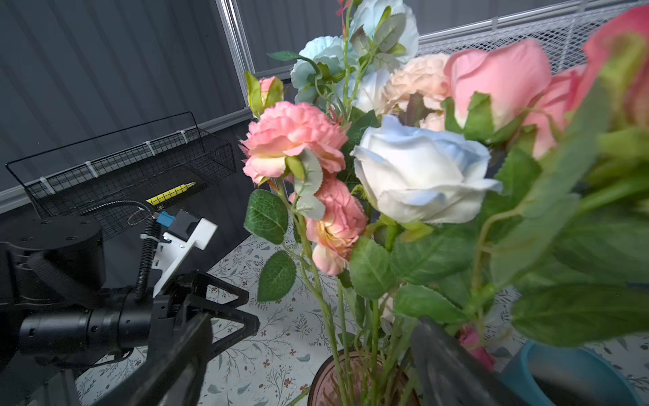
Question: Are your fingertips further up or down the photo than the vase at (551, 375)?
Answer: Up

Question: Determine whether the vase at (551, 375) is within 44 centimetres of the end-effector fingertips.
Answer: Yep

